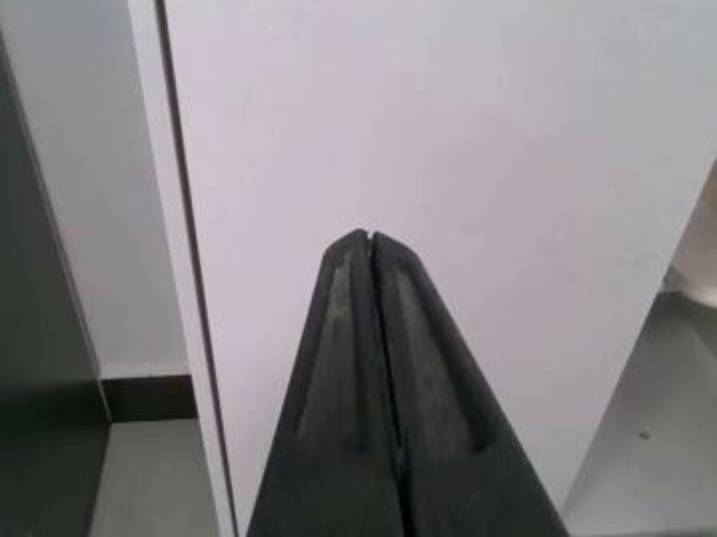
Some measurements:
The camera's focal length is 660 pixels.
Find the distance between the point at 164,376 and the camera. (Unit: millimetres) 744
Tell me the distance from the camera to the point at 558,190. (Unit: millimetres) 321
What is the distance between the point at 248,212 and the point at 200,2, measured point to point in millimetres? 95
how far away is the point at 42,532 from the camera in this shot
(Unit: millimetres) 543
